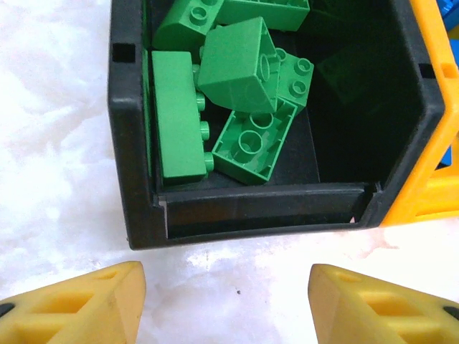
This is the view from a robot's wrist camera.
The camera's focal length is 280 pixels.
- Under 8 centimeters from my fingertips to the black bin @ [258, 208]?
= yep
